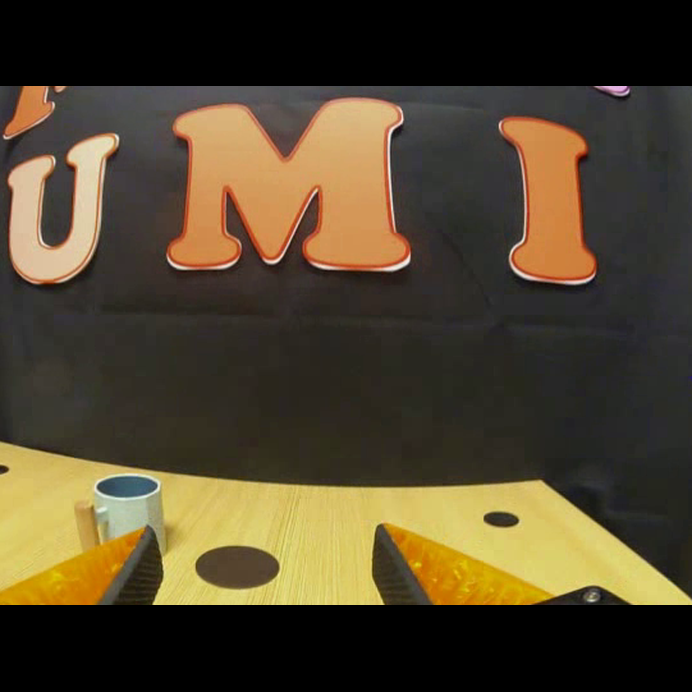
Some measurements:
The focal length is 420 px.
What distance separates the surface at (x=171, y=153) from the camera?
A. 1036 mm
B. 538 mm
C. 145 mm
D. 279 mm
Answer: B.
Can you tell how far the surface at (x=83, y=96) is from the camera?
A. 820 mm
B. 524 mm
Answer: B.
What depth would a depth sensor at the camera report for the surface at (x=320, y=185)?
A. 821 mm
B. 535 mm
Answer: B.
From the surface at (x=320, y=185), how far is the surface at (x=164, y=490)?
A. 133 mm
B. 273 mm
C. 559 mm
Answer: C.
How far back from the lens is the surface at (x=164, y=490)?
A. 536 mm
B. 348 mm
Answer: A.
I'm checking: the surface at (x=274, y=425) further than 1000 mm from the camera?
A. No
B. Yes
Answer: A.
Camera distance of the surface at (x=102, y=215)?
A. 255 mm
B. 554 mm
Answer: B.
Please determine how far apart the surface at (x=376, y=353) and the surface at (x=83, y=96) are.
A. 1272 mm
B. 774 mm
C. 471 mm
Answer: B.
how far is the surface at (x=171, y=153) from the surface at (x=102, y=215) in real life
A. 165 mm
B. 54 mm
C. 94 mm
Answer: A.
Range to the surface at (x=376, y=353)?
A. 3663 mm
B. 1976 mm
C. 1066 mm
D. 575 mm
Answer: D.
